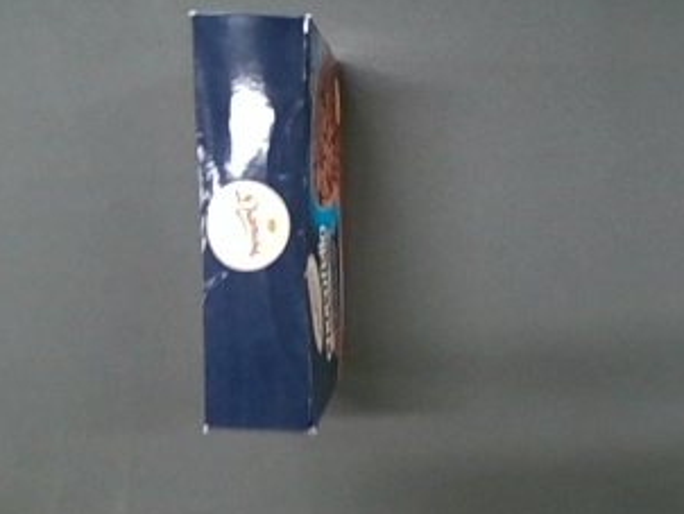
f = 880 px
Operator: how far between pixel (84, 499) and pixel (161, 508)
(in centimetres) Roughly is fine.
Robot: 4cm
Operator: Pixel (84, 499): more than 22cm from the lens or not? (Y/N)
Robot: Y
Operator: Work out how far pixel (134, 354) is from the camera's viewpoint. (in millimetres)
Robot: 427mm
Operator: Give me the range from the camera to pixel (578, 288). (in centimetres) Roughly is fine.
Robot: 41cm
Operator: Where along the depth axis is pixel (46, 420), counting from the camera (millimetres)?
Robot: 428mm
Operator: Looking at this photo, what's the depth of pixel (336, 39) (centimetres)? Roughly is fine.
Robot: 41cm
